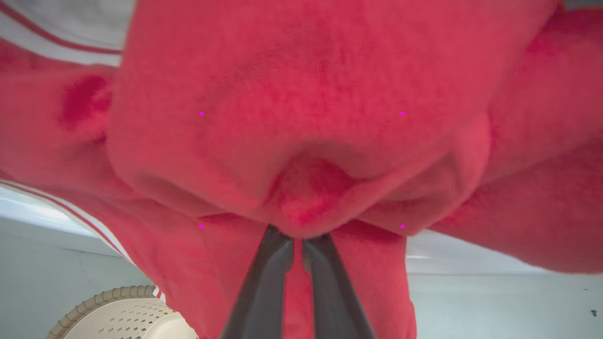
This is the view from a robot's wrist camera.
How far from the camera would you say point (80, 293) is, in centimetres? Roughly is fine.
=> 25 cm
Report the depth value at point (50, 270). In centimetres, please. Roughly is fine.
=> 24 cm
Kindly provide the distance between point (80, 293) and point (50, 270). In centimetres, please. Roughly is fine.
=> 4 cm
